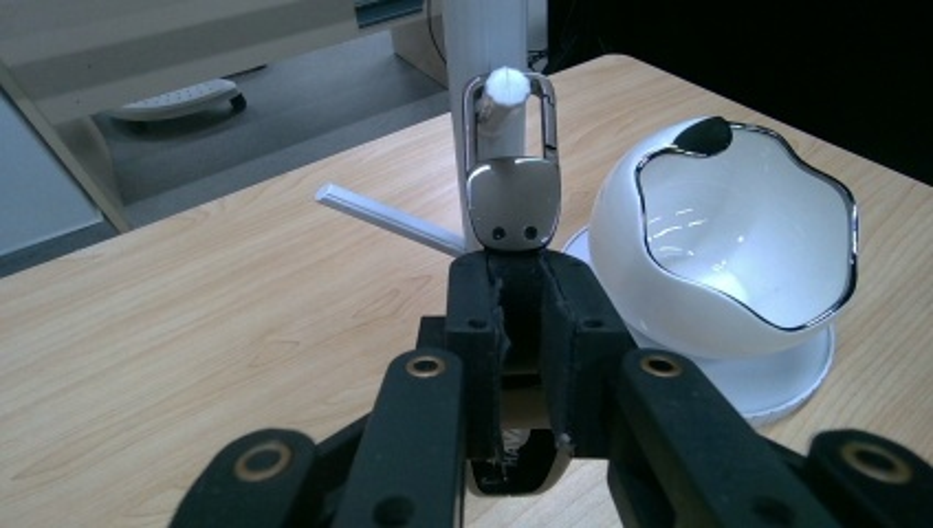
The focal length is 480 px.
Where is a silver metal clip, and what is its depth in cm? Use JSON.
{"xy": [509, 203], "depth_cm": 10.0}
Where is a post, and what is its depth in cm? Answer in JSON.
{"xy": [485, 34], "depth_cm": 8.6}
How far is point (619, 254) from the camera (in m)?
0.24
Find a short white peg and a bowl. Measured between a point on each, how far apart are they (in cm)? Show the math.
Short white peg: pixel (505, 86), depth ≈ 8.5 cm
Bowl: pixel (738, 236), depth ≈ 30.2 cm
Offset in the image plane ≈ 16.6 cm
Depth offset = 30.2 − 8.5 = 21.7 cm
Total distance = √(offset in the image plane² + depth offset²) = √(16.6² + 21.7²) = 27.3 cm
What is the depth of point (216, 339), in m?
0.31
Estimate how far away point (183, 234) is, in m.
0.38
